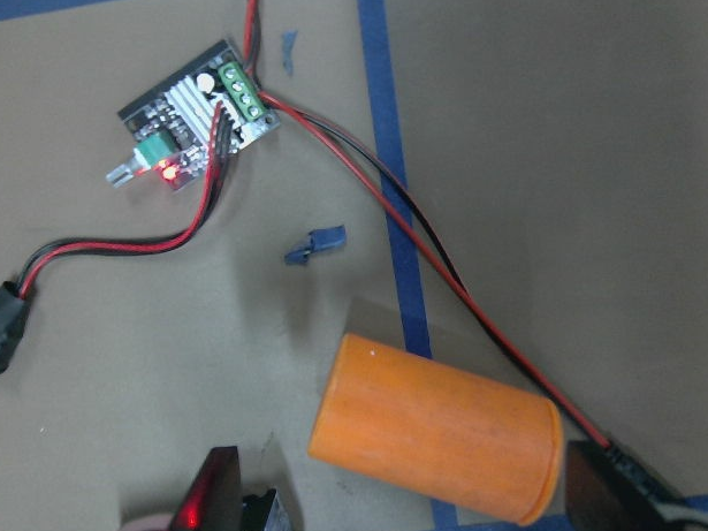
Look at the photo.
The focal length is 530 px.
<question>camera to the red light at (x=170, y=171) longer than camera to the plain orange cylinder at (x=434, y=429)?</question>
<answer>yes</answer>
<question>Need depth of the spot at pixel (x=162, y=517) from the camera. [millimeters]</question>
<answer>I'd estimate 229 mm.</answer>
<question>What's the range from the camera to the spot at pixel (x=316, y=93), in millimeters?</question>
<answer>That's 204 mm.</answer>
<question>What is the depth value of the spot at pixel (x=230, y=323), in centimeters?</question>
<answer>Around 21.7 cm.</answer>
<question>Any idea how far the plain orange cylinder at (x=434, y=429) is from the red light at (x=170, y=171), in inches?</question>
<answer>Somewhere around 5.4 in.</answer>
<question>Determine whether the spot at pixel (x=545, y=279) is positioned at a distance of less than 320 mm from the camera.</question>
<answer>yes</answer>
